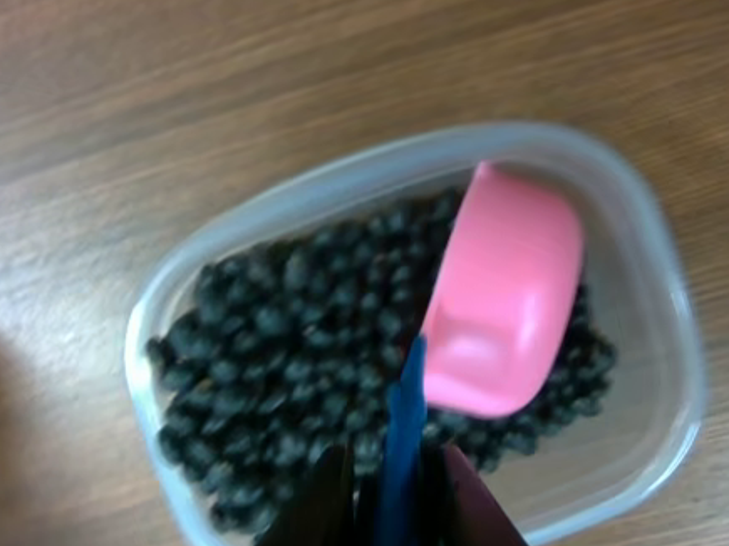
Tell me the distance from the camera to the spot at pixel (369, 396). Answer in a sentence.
Along the camera's viewing axis, the spot at pixel (369, 396) is 17.4 centimeters out.

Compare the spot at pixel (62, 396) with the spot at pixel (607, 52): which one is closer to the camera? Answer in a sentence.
For the spot at pixel (62, 396) versus the spot at pixel (607, 52), closer to the camera is the spot at pixel (607, 52).

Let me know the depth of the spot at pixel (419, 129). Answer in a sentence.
The spot at pixel (419, 129) is at a depth of 22.1 centimeters.

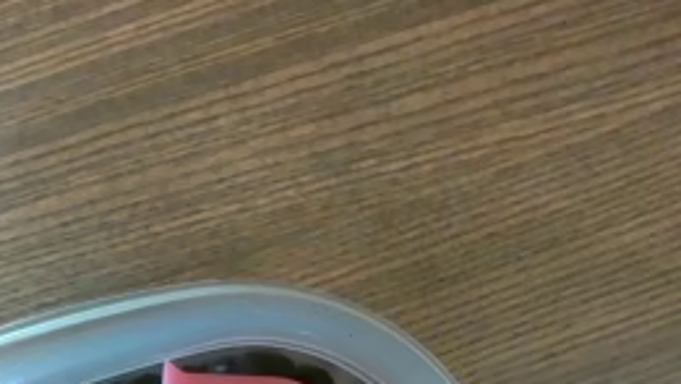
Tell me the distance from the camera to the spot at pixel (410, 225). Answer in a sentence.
Along the camera's viewing axis, the spot at pixel (410, 225) is 20.9 centimeters out.

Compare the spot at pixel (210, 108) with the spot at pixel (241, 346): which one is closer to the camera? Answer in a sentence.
For the spot at pixel (210, 108) versus the spot at pixel (241, 346), closer to the camera is the spot at pixel (241, 346).

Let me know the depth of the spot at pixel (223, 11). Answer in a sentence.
The spot at pixel (223, 11) is at a depth of 21.1 centimeters.

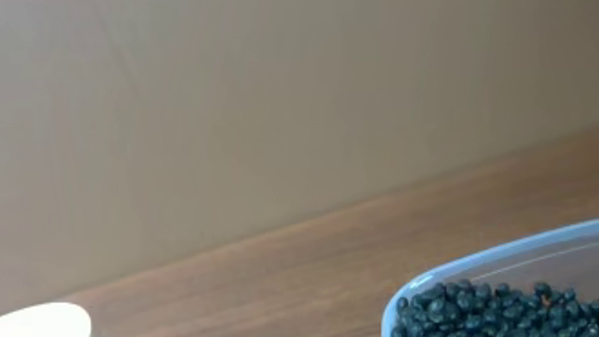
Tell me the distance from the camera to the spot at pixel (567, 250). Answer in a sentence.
Along the camera's viewing axis, the spot at pixel (567, 250) is 31.1 centimeters out.

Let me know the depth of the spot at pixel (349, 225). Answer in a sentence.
The spot at pixel (349, 225) is at a depth of 60.2 centimeters.

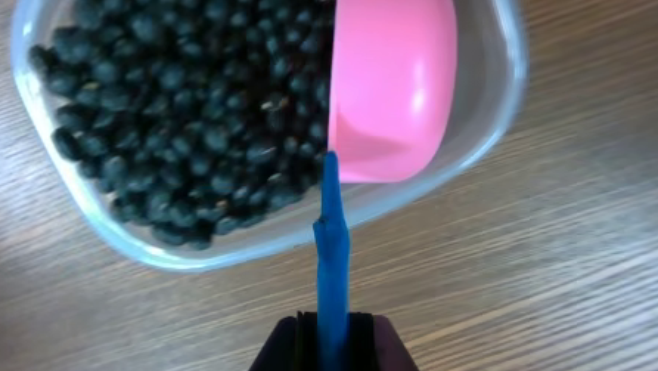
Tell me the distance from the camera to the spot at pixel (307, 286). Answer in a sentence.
Along the camera's viewing axis, the spot at pixel (307, 286) is 25.1 centimeters out.

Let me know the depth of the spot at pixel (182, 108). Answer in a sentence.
The spot at pixel (182, 108) is at a depth of 16.6 centimeters.

